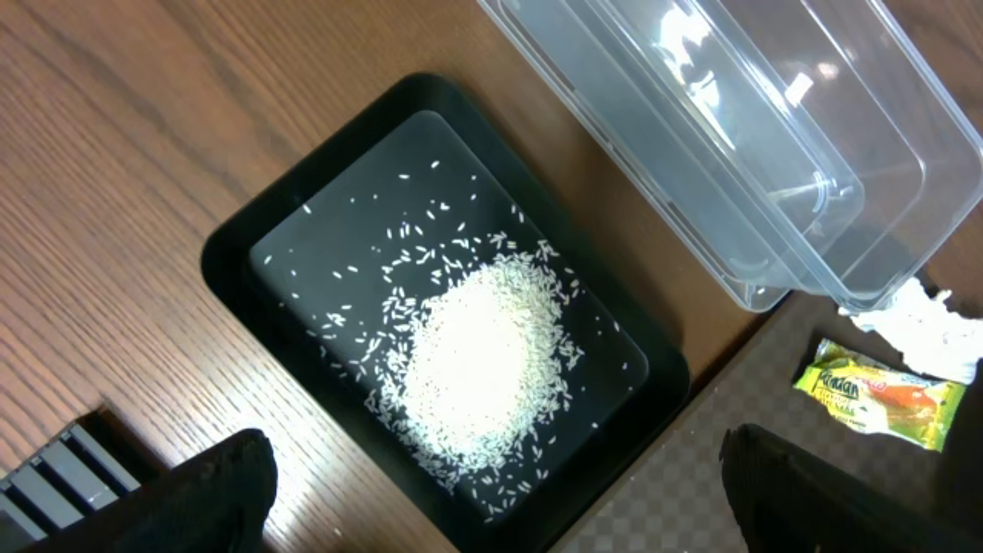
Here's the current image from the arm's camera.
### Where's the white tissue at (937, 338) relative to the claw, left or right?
right

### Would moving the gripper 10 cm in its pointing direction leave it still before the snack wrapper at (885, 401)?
yes

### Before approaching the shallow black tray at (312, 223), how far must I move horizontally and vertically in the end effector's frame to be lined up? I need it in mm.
left by 119 mm, down by 39 mm

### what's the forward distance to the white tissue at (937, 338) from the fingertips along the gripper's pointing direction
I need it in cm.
25.2 cm

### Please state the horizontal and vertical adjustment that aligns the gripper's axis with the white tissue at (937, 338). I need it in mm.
right by 343 mm, down by 138 mm

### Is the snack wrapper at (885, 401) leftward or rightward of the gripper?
right

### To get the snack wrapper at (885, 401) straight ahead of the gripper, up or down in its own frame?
down

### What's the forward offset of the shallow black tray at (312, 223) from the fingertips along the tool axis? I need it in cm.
23.7 cm

